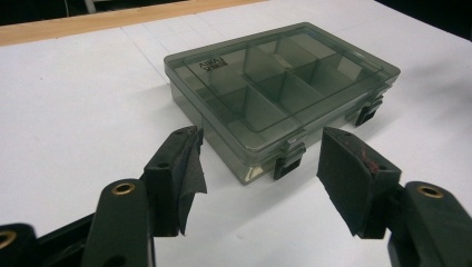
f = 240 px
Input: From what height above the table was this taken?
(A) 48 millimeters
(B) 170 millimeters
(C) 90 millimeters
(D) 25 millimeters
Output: B
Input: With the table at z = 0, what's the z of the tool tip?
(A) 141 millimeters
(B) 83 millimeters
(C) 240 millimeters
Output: B
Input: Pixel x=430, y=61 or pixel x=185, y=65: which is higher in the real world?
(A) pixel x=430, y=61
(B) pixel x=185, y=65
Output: B
